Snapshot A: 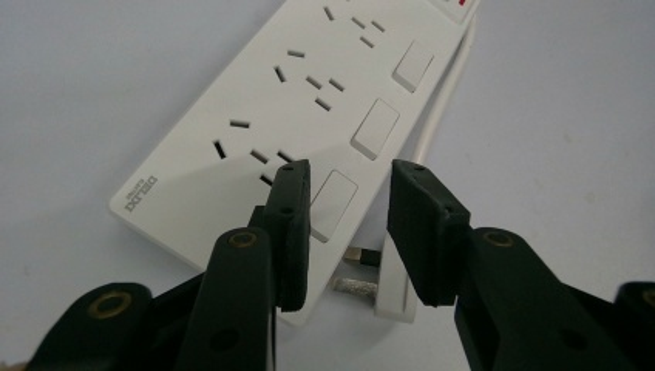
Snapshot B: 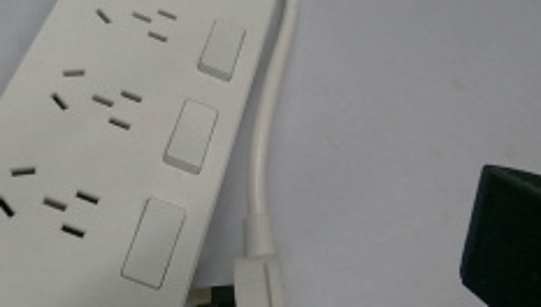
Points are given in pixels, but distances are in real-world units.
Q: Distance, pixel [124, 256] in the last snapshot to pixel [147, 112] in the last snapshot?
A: 5.6 centimetres
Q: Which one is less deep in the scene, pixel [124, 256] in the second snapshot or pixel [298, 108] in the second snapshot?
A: pixel [124, 256] in the second snapshot
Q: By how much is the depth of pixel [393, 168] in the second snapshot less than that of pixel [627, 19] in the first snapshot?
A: 4.4 centimetres
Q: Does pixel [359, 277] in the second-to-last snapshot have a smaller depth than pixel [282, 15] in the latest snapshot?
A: yes
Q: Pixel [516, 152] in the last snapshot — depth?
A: 27.8 centimetres
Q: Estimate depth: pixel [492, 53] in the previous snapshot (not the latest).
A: 22.4 centimetres
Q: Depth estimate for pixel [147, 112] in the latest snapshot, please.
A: 18.5 centimetres
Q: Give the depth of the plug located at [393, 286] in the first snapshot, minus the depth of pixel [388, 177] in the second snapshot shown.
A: -10.6 centimetres
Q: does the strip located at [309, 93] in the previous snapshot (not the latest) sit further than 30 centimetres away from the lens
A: no
